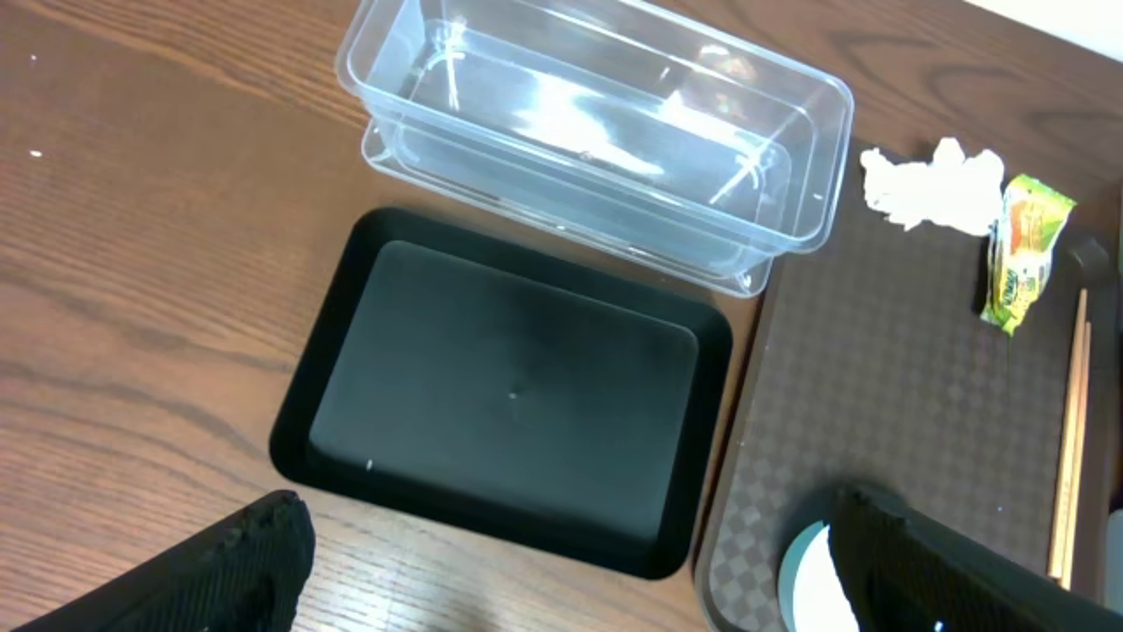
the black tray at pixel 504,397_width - 196 mm
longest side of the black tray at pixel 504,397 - 282 mm
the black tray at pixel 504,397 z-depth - 399 mm
